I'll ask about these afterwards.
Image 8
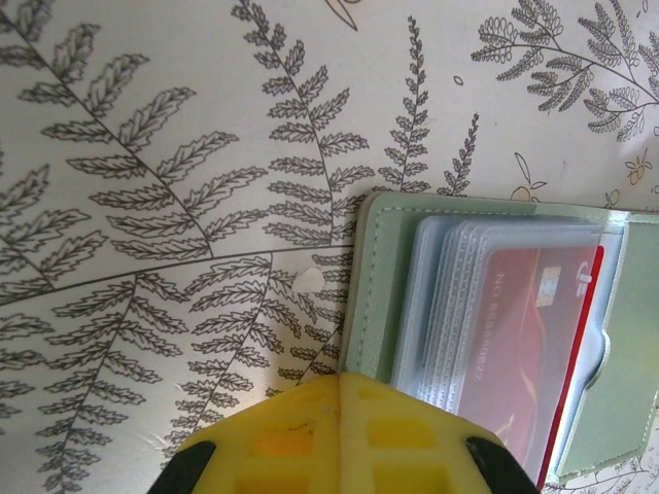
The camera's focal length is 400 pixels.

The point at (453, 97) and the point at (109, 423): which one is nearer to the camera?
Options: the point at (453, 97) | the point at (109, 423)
the point at (109, 423)
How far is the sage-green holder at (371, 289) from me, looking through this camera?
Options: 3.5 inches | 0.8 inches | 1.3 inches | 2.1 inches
3.5 inches
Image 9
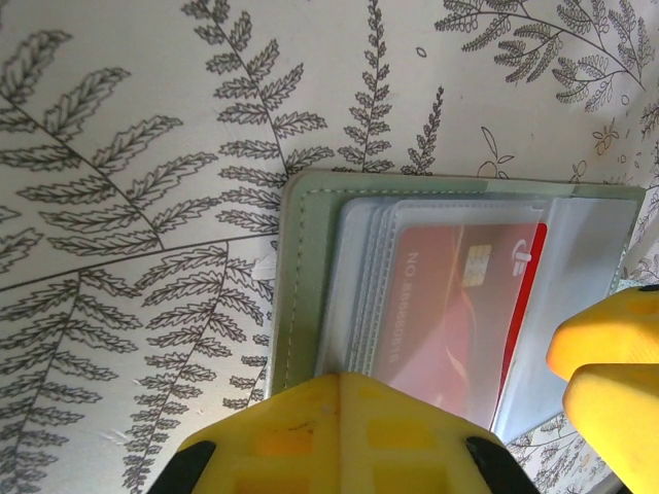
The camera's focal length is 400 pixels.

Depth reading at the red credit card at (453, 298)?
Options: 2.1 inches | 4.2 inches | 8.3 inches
4.2 inches
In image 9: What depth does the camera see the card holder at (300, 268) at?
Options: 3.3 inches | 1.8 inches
3.3 inches
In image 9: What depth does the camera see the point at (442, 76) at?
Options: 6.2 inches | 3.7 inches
3.7 inches
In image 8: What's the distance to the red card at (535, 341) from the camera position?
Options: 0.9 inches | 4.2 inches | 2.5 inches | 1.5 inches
4.2 inches
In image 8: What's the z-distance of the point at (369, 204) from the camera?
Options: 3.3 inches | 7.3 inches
3.3 inches
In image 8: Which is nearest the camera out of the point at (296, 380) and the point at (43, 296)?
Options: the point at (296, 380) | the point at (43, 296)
the point at (43, 296)
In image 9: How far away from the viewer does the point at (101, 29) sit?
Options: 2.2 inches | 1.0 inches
2.2 inches
